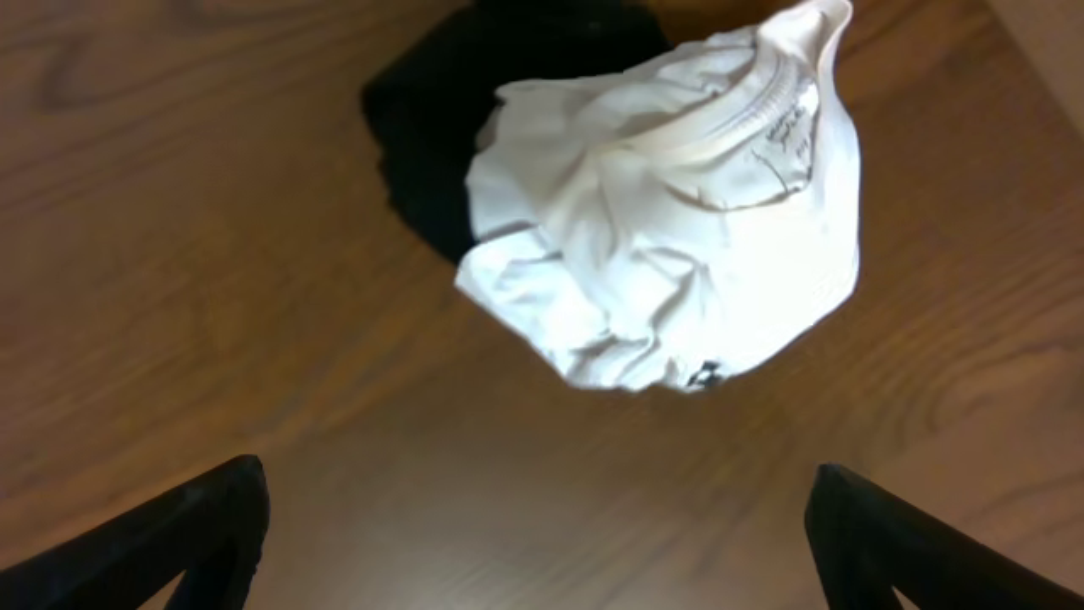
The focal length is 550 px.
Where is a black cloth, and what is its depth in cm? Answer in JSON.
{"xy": [505, 41], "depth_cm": 31.8}
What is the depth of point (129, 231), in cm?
32.1
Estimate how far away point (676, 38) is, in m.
0.344
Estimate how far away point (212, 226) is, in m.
0.323
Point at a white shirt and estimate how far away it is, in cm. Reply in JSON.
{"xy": [664, 177], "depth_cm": 23.2}
